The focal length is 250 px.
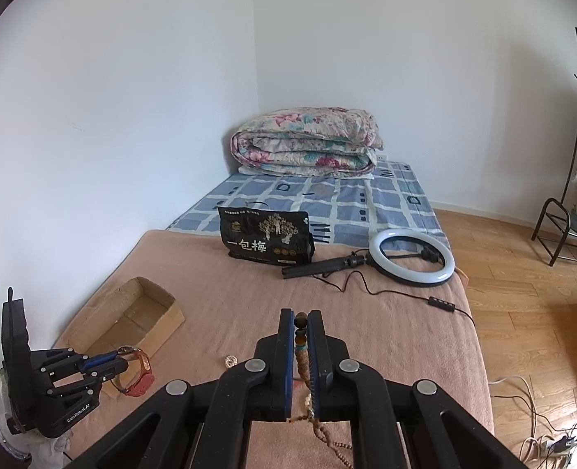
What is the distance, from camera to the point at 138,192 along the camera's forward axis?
0.737m

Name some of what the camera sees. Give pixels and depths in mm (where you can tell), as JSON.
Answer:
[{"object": "watch", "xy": [140, 378], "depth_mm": 199}, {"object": "long brown bead necklace", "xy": [303, 358]}, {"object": "box", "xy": [141, 316], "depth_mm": 493}]

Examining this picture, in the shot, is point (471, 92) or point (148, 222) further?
point (471, 92)

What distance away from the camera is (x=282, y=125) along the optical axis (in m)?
1.124

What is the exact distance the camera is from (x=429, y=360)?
1.238 feet

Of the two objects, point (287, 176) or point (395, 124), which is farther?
point (395, 124)

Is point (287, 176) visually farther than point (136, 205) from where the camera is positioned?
Yes

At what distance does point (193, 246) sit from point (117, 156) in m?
0.384

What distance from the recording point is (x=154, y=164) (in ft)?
2.603

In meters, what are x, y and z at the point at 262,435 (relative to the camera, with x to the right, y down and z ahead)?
(-0.042, 0.305, 0.294)

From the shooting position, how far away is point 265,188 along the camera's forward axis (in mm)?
1131

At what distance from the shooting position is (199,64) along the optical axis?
0.896 metres

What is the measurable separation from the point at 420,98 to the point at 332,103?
57.3cm

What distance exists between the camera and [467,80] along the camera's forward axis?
3.555 ft

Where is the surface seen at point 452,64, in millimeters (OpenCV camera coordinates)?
(1005, -1089, 1065)

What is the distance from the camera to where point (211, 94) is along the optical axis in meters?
1.036

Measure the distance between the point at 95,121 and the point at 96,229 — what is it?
1.033ft

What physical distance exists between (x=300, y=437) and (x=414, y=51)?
1818 millimetres
